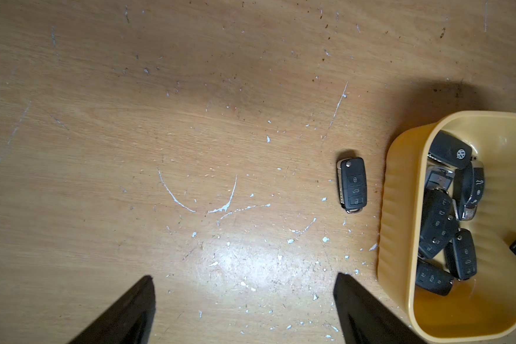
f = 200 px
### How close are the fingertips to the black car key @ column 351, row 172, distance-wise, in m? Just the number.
0.214

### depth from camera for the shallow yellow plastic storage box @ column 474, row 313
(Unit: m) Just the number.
0.262

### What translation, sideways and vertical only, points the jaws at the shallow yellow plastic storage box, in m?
0.311 to the right / 0.189 down

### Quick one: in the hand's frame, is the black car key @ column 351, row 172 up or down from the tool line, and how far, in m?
0.025 down

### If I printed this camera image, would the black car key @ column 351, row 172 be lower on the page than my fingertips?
no

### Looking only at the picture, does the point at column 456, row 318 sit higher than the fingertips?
no

